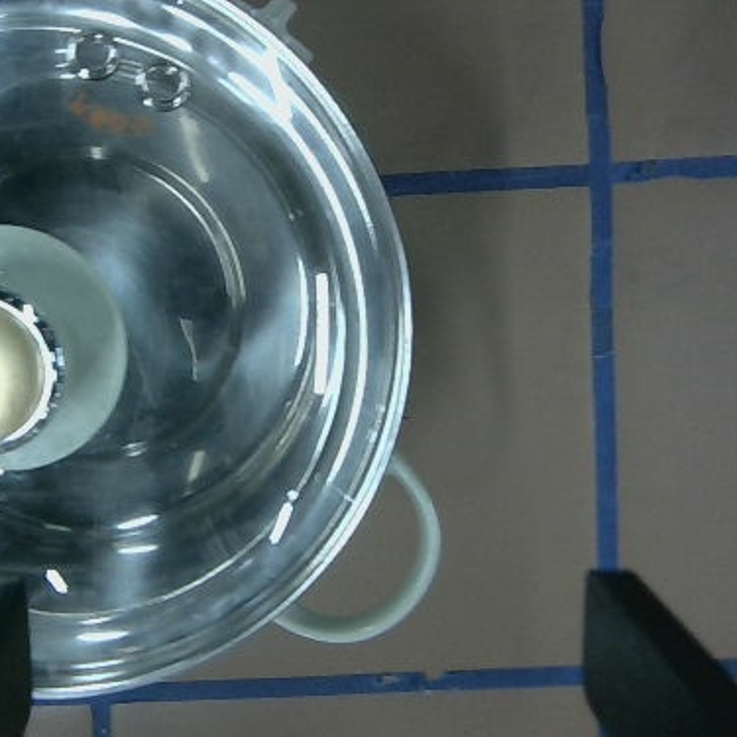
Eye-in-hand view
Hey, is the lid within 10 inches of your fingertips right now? yes
